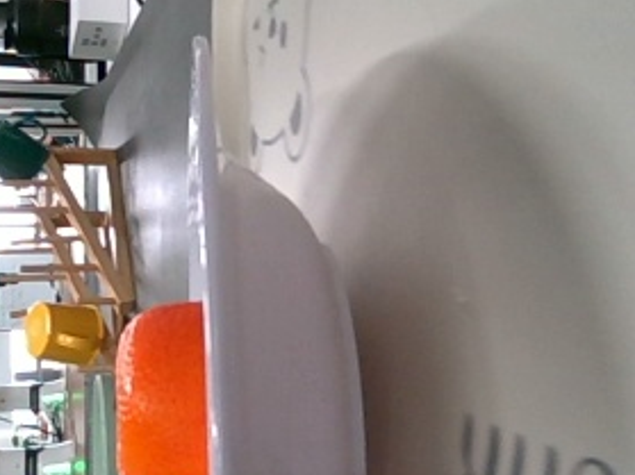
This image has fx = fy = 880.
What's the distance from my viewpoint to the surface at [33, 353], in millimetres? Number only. 989
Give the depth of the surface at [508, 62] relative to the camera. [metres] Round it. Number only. 0.18
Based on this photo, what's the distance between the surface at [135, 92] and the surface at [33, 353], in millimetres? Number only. 325
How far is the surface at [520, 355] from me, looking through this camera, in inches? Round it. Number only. 7
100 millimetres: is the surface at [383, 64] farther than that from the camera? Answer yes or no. yes
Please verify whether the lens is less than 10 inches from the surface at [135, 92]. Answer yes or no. no
